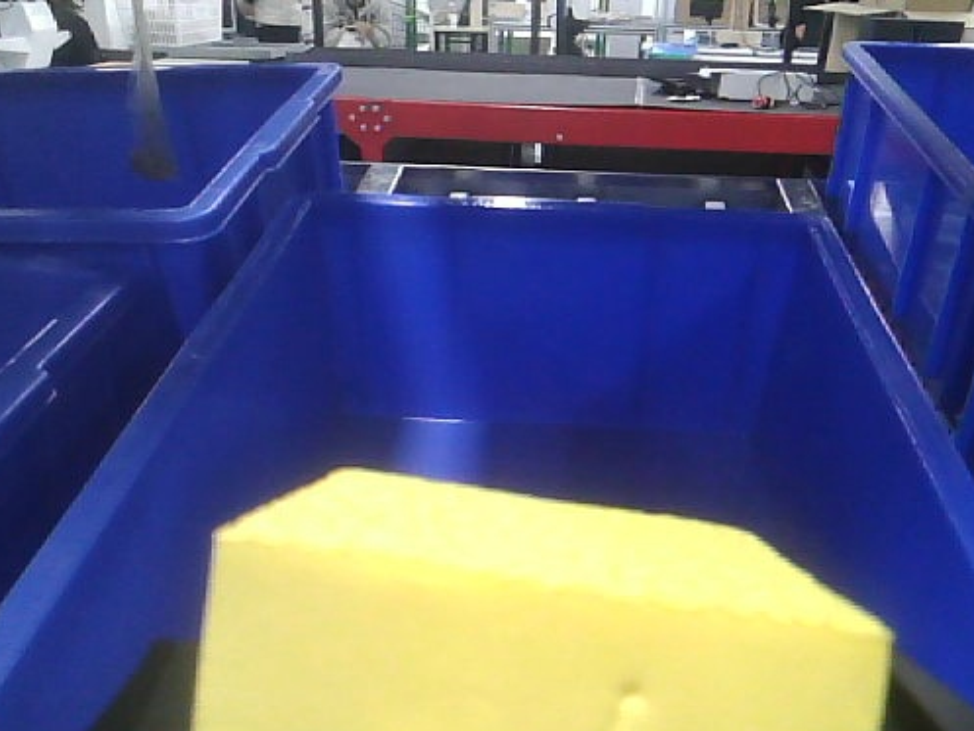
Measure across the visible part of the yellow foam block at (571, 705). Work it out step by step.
Physical size ≈ 5.6 cm
Edges: (194, 705), (884, 705)
Size in the image = 884 - 194 = 690 px
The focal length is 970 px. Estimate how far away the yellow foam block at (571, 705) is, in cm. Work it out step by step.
Distance from the camera = focal length × physical size / size in the image = 970 × 5.6 / 690 = 7.9 cm
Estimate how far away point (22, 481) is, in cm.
44.6
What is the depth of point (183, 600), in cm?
42.9
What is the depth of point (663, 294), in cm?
67.1
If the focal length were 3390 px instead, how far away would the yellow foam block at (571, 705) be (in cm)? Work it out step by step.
Distance from the camera = focal length × physical size / size in the image = 3390 × 5.6 / 690 = 27.5 cm
